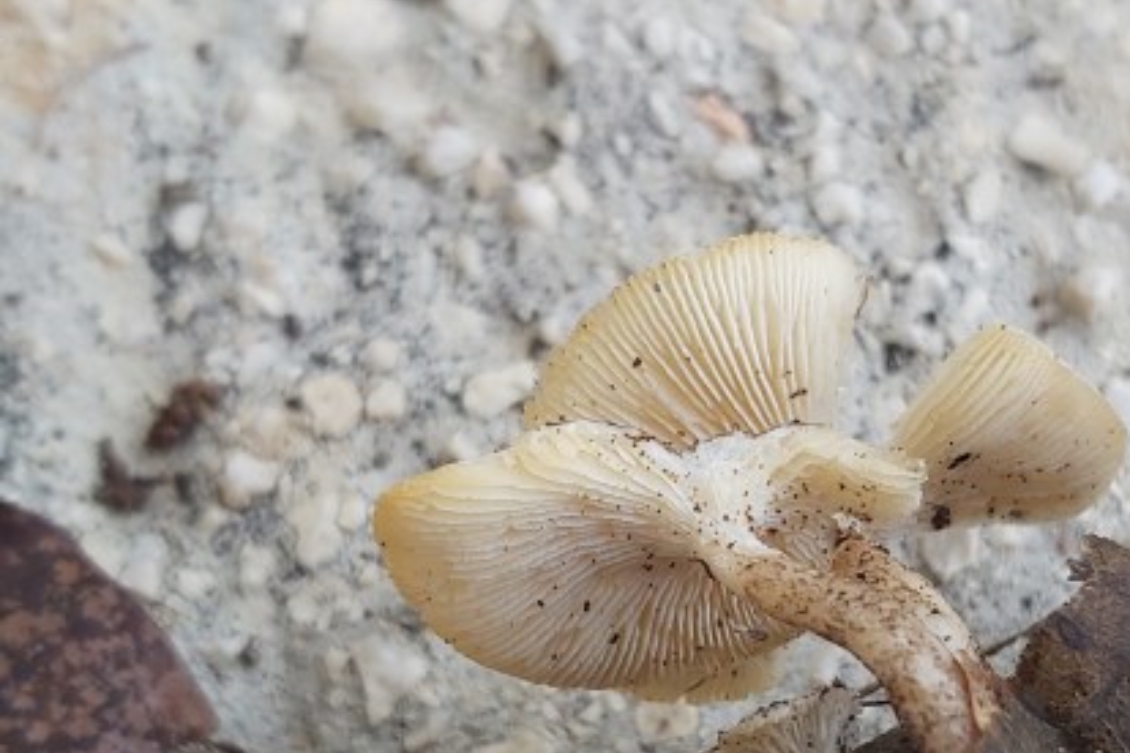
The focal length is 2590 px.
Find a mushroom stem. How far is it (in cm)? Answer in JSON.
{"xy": [896, 658], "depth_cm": 16.3}
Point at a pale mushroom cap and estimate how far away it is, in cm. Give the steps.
Position in the image: (626, 549)
Endpoints: (397, 582), (915, 506)
Size in the image = √((915 - 397)² + (582 - 506)²) = 524 px
Actual size ≈ 3.5 cm
Distance = focal length · actual size / size in the image = 2590 · 3.5 / 524 = 17.3 cm
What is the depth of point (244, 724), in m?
0.20
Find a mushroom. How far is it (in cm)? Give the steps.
Position in the image: (741, 503)
Endpoints: (375, 514), (1101, 486)
Size in the image = √((1101 - 375)² + (514 - 486)²) = 727 px
Actual size ≈ 4.8 cm
Distance = focal length · actual size / size in the image = 2590 · 4.8 / 727 = 17.1 cm
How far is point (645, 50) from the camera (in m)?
0.22
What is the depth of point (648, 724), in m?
0.20
